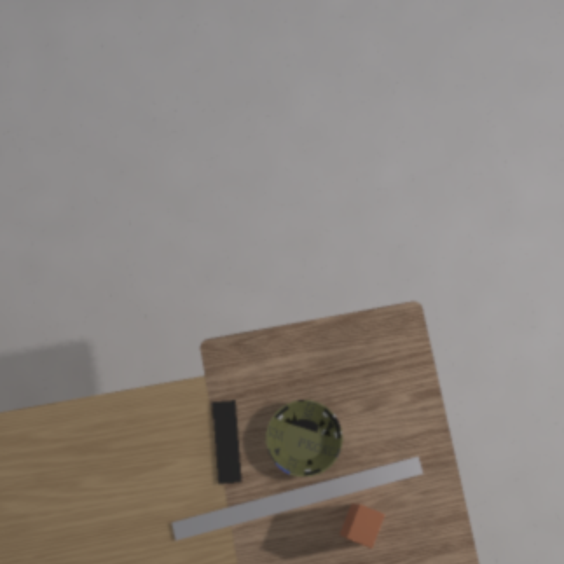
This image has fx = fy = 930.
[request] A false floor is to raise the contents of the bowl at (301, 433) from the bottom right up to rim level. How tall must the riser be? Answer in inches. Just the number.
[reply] 0.9
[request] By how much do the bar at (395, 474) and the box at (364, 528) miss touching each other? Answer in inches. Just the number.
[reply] 0.4
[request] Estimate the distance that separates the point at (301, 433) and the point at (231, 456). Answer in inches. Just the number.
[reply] 3.2
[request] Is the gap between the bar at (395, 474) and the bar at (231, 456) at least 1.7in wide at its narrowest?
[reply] No.
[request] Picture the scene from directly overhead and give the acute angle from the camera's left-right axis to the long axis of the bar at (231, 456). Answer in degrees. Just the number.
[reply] 85
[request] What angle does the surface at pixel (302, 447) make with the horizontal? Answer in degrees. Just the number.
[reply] 0
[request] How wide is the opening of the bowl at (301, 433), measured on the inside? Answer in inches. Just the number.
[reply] 3.2
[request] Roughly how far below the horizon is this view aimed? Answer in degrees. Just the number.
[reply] 77
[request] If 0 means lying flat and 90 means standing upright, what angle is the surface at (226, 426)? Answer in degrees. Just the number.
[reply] 0
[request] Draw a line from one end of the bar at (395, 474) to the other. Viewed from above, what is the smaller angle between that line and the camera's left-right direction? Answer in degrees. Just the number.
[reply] 14
